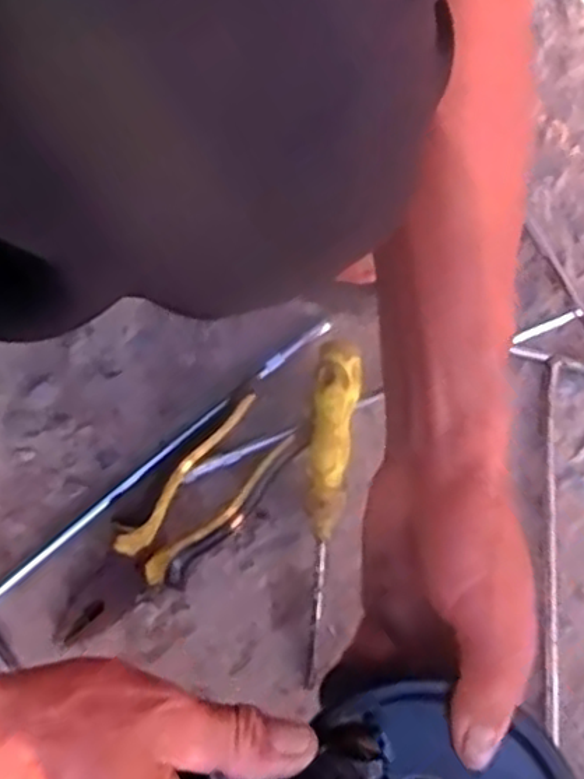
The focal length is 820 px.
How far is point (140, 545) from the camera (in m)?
0.493
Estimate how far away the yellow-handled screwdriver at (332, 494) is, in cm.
50.5
